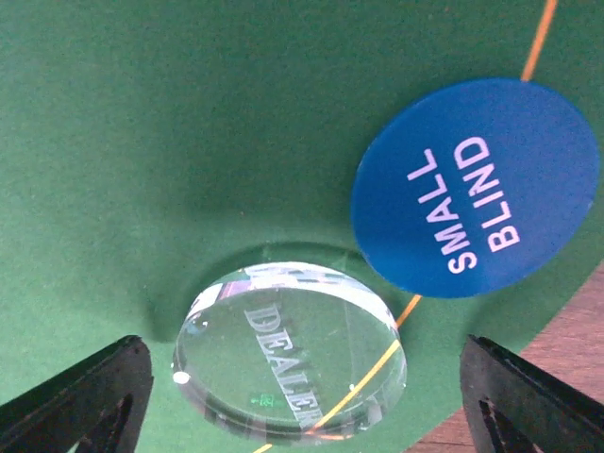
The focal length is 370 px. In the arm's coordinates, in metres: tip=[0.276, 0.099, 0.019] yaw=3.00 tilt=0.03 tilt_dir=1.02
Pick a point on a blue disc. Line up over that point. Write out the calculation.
Blue disc: pixel (475, 186)
Spot straight below the gripper: (306, 350)
Gap right in the image ~ 0.034 m
Gap up in the image ~ 0.047 m
Image right, in the arm's axes = (cos(yaw), sin(yaw)) = (cos(3.00), sin(3.00)) = (-0.990, 0.141)
Image up, in the arm's axes = (-sin(yaw), cos(yaw)) = (-0.141, -0.990)
Move = gap right * image right + gap up * image up = 0.034 * (-0.990, 0.141) + 0.047 * (-0.141, -0.990) = (-0.040, -0.042) m
Target = tip + move = (0.276, 0.099) + (-0.040, -0.042) = (0.236, 0.057) m
Length of the move = sqrt((-0.040)**2 + (-0.042)**2) = 0.058 m
Lined up before the move (within 0.02 m)? 0.058 >= 0.02, so no
